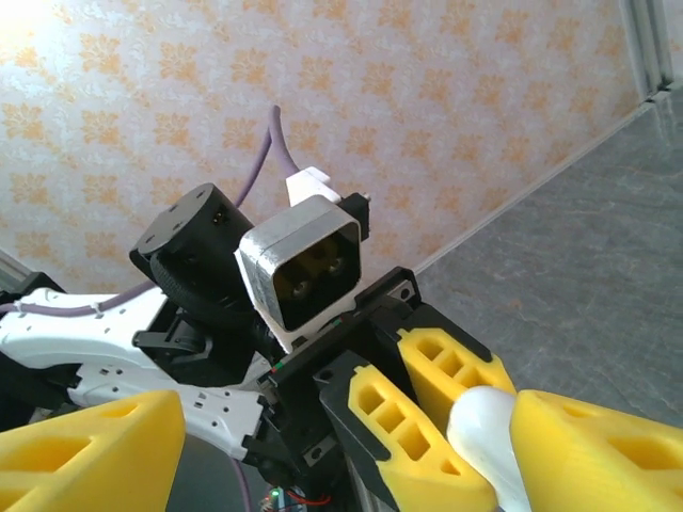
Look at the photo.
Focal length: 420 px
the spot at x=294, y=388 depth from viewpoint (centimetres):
18
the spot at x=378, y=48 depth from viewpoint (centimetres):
61
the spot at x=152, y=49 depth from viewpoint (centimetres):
55
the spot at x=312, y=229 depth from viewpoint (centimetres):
15
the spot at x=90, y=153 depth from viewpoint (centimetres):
59
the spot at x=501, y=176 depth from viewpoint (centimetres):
76
